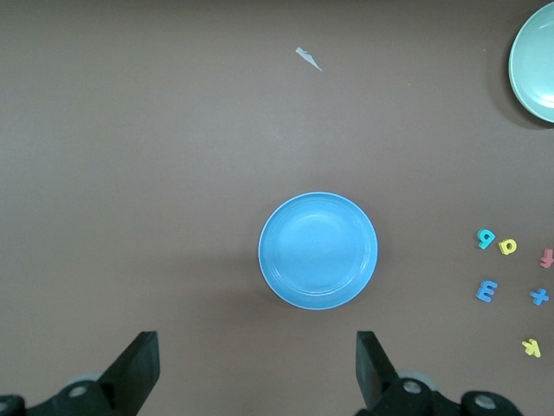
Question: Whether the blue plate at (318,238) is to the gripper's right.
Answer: Yes.

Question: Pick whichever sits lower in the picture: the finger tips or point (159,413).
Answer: Point (159,413).

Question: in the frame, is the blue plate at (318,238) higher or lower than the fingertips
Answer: Higher.

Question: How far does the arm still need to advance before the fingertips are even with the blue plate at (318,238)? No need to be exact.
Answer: 405 millimeters.

